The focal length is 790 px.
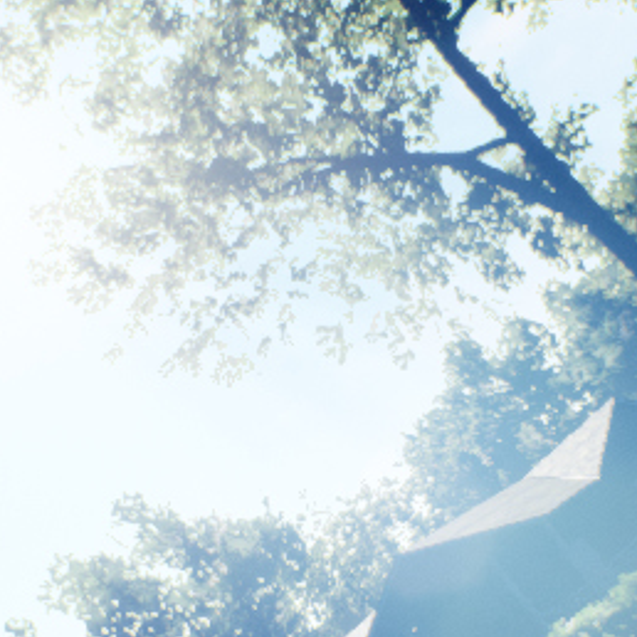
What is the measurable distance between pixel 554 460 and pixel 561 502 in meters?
9.00

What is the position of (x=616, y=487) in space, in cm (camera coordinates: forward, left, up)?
(2866, -1109, -641)

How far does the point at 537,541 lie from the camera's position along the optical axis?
1183 inches

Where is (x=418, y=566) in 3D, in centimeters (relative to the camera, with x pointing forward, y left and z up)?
(2759, -367, -912)

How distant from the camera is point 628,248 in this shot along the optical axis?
16.9 meters

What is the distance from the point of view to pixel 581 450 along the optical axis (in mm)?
31015

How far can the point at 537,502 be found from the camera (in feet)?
87.5

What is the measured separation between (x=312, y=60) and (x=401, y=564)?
18.2 meters

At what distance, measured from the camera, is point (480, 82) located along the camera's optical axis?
57.2 feet

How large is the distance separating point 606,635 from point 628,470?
50.8 feet

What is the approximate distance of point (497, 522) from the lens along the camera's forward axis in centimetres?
2572

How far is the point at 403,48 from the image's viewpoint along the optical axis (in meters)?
19.8

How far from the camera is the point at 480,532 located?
25.2 metres

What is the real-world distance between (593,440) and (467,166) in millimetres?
15735

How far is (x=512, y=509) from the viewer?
27.2 metres

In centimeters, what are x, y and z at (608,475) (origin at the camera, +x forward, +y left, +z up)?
(2904, -1093, -603)
